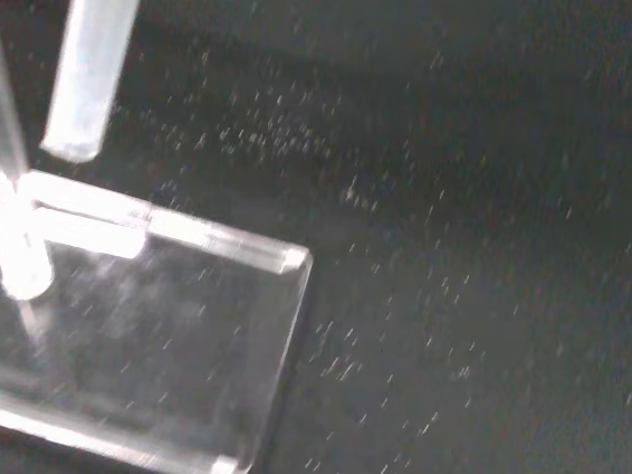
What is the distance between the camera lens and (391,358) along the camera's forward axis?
0.27 metres

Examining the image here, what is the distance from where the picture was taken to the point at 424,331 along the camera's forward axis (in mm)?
280

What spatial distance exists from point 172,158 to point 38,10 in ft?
0.41

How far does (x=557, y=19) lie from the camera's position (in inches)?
17.44

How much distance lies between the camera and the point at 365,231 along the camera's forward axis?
30.8cm

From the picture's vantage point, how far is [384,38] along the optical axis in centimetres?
39.9

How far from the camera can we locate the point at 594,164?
0.36 m

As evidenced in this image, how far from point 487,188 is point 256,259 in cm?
12.6

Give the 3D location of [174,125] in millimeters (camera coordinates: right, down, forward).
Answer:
(-68, -53, 328)

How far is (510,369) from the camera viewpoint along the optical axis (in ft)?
0.91

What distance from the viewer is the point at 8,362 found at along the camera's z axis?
24.0 centimetres

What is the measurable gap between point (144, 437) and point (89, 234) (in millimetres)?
90

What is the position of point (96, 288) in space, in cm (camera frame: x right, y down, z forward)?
(-8.5, 2.0, 26.4)

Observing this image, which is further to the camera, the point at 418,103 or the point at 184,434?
the point at 418,103

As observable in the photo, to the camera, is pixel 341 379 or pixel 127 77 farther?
pixel 127 77

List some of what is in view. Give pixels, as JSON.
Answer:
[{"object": "stem", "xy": [91, 65]}]

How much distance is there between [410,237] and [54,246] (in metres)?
0.15
